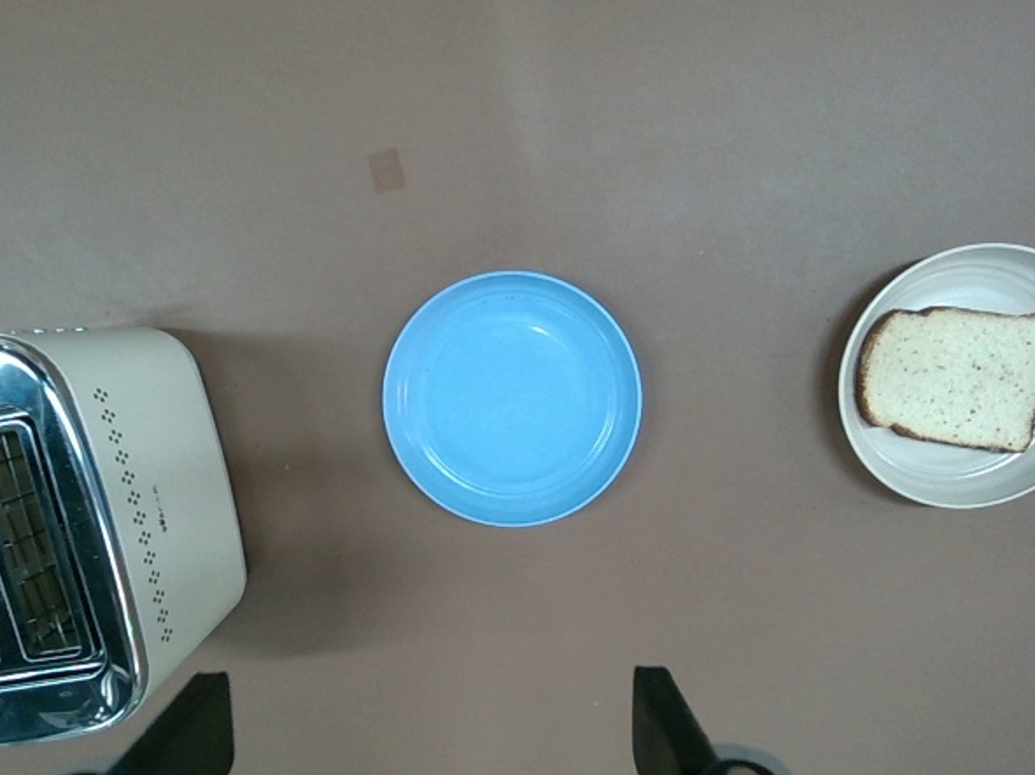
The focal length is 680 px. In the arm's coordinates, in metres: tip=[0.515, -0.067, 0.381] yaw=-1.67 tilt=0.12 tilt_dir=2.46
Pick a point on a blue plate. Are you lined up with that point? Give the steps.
Blue plate: pixel (512, 394)
Going straight down, the gripper lands at: (498, 415)
Error right in the picture: about 0.010 m
Error up in the picture: about 0.017 m
Picture right, in the arm's axes = (cos(yaw), sin(yaw)) = (cos(-1.67), sin(-1.67)) = (-0.099, -0.995)
Picture up, in the arm's axes = (-sin(yaw), cos(yaw)) = (0.995, -0.099)
Move = error right * picture right + error up * picture up = 0.010 * (-0.099, -0.995) + 0.017 * (0.995, -0.099) = (0.016, -0.012) m
New position = tip + move = (0.515, -0.067) + (0.016, -0.012) = (0.531, -0.079) m
Distance to move = sqrt(0.016^2 + (-0.012)^2) = 0.02000 m
Lined up (within 0.02 m)? 0.02000 >= 0.02, so no
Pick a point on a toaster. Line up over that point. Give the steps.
Toaster: pixel (72, 438)
Going straight down, the gripper lands at: (498, 415)
Error right in the picture: about -0.235 m
Error up in the picture: about 0.018 m (measured parallel to the ground, though from here the point appears below the landing spot)
Picture right, in the arm's axes = (cos(yaw), sin(yaw)) = (cos(-1.67), sin(-1.67)) = (-0.099, -0.995)
Picture up, in the arm's axes = (-sin(yaw), cos(yaw)) = (0.995, -0.099)
Move = error right * picture right + error up * picture up = -0.235 * (-0.099, -0.995) + 0.018 * (0.995, -0.099) = (0.041, 0.232) m
New position = tip + move = (0.515, -0.067) + (0.041, 0.232) = (0.556, 0.165) m
Distance to move = sqrt(0.041^2 + 0.232^2) = 0.236 m
Lined up already (within 0.02 m)? 0.236 >= 0.02, so no
